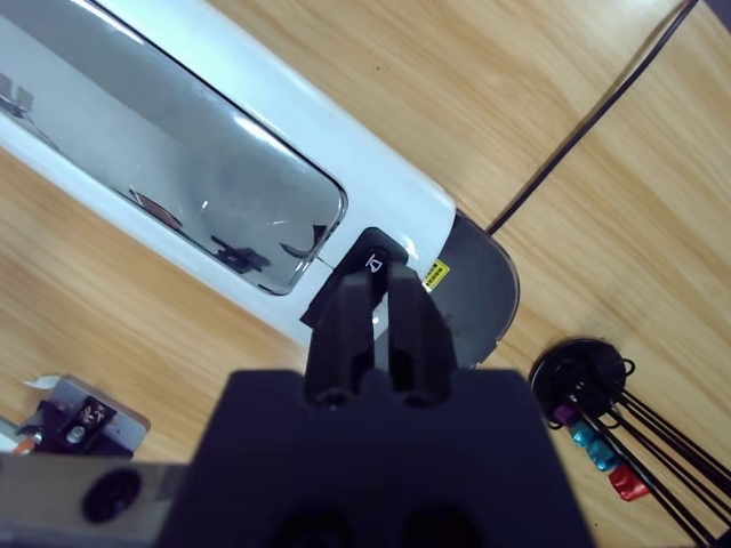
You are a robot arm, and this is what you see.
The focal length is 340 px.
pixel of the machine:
x=230, y=184
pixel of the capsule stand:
x=588, y=383
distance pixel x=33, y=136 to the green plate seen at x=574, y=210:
Can't see any green plate.
